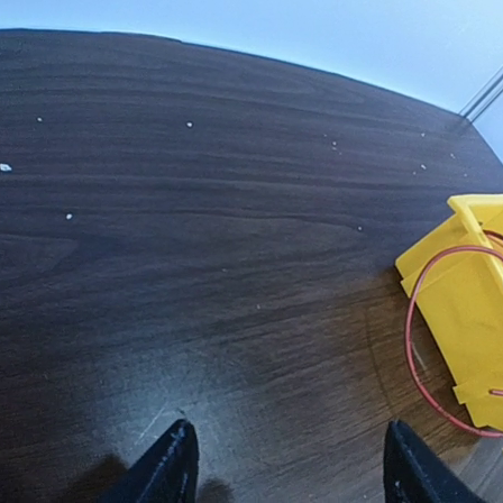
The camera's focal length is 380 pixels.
What advance is still needed to bring the fingertips level with the yellow bin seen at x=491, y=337 (mm)? Digits only.
Answer: 114
Which side would I find the yellow bin on relative to my fingers, left or right?
Answer: right
